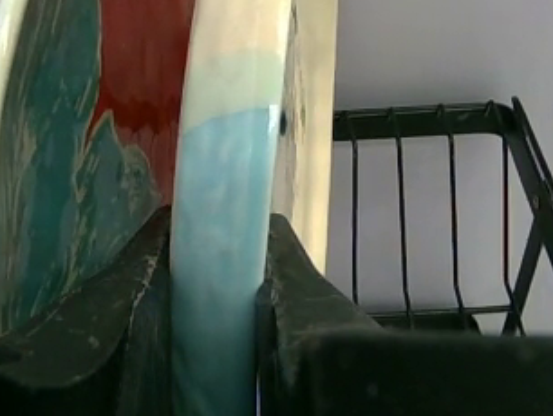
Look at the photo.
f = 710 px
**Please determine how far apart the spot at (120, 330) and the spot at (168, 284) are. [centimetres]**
Just about 2 cm.

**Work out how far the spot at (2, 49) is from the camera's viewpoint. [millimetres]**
Somewhere near 111 mm.

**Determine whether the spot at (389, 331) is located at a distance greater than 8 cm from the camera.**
No.

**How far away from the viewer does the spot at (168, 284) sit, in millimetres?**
It's roughly 105 mm from the lens.

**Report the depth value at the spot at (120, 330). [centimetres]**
Maybe 8 cm.

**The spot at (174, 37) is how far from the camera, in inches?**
Somewhere near 10 in.

